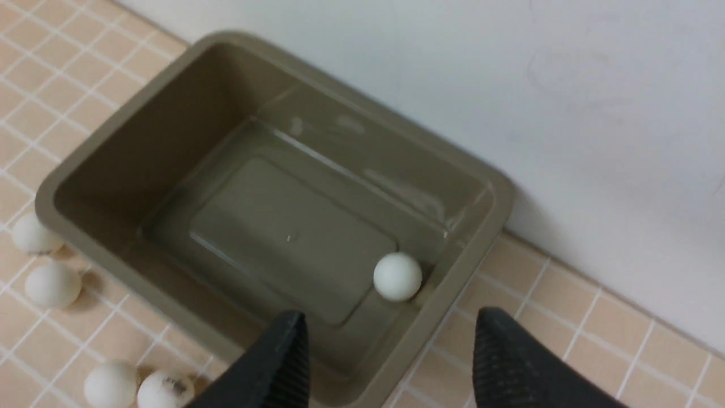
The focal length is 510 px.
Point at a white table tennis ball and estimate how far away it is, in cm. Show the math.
Position in the image: (396, 275)
Edge pixels: (397, 252), (397, 301)
Size in the image = 301 − 252 = 49 px
Actual size ≈ 4.0 cm
Depth = focal length × actual size / size in the image = 510 × 4.0 / 49 = 41.6 cm
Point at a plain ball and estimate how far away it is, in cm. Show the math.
Position in the image: (54, 285)
Edge pixels: (36, 268), (71, 303)
Size in the image = √((71 − 36)² + (303 − 268)²) = 49 px
Actual size ≈ 3.8 cm
Depth = focal length × actual size / size in the image = 510 × 3.8 / 49 = 39.6 cm
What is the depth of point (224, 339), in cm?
33.6
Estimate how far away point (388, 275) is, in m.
0.41
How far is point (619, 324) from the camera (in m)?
0.43
